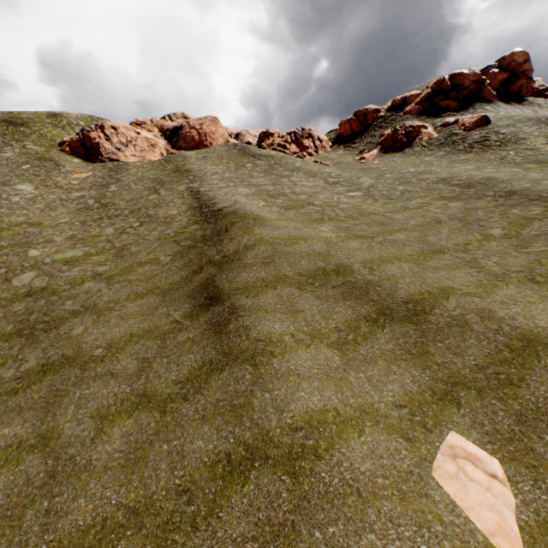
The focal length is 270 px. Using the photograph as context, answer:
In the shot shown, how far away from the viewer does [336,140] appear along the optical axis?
50.9 meters

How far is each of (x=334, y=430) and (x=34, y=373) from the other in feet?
37.3

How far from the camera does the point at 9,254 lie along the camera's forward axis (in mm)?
18578

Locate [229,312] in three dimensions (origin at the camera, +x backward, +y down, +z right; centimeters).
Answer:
(-1093, 152, -176)

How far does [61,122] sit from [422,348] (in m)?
69.1

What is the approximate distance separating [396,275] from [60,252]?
838 inches

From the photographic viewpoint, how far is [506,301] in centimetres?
1037

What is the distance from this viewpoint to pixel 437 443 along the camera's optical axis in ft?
22.6

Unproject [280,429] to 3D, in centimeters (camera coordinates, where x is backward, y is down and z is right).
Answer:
(-704, 399, 16)

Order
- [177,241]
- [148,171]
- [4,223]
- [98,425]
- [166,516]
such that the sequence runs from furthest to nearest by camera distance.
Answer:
[148,171] > [4,223] > [177,241] > [98,425] > [166,516]

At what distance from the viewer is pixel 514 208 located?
56.3 feet

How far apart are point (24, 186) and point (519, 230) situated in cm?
4198

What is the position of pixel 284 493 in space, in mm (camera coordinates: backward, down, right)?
(-5945, 4766, 232)

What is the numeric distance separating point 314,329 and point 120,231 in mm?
17769

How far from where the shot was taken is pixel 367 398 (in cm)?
790

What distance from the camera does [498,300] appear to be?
10.5 metres

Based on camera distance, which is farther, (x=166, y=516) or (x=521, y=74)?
(x=521, y=74)

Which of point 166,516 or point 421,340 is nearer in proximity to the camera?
point 166,516

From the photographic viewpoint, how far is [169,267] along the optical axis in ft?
51.6

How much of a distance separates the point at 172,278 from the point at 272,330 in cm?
736

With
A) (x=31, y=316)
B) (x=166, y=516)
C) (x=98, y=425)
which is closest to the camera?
(x=166, y=516)

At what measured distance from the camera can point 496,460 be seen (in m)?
6.50
